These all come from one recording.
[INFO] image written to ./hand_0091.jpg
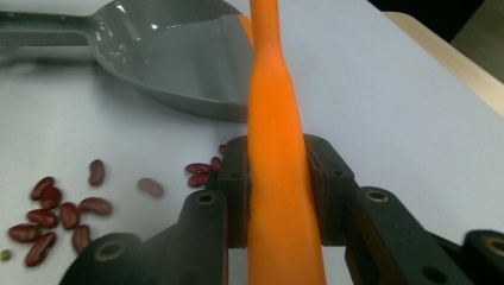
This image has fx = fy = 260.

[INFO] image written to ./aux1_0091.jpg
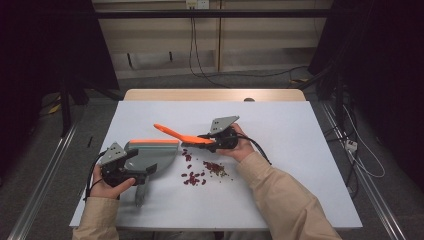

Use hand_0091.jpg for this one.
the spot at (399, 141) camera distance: 20.4 cm
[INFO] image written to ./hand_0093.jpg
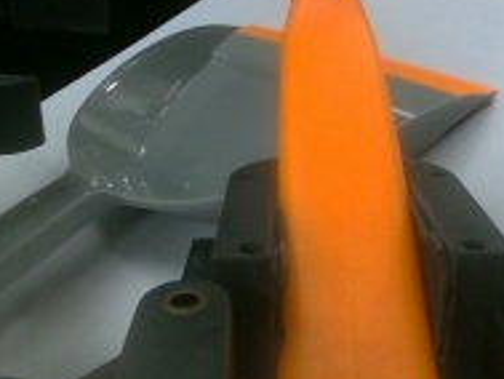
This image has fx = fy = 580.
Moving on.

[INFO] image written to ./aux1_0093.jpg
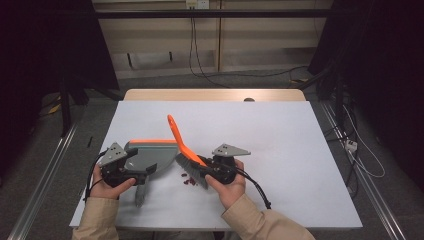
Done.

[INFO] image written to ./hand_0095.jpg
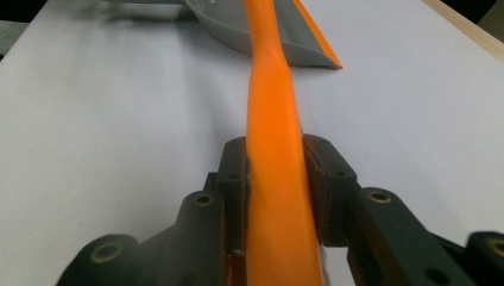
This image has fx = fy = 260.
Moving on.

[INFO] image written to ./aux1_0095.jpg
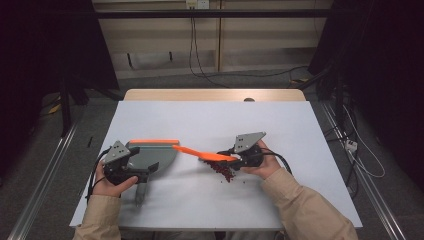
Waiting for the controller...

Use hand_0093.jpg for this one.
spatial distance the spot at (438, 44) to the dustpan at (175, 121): 14.2 cm
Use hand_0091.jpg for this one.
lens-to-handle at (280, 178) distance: 8.3 cm
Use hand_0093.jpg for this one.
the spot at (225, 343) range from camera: 6.3 cm
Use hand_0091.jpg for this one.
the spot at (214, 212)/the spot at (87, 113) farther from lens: the spot at (87, 113)
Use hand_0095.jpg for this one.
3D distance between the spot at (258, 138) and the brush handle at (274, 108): 1.4 cm
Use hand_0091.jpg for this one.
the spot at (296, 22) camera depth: 32.6 cm
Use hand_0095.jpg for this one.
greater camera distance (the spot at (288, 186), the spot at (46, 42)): the spot at (46, 42)
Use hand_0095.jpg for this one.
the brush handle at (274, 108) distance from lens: 9.8 cm
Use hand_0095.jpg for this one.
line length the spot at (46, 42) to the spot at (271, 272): 28.0 cm
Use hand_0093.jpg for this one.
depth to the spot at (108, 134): 27.9 cm
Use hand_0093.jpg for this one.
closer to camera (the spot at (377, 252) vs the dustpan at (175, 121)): the spot at (377, 252)
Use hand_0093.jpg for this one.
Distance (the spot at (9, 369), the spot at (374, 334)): 19.3 cm
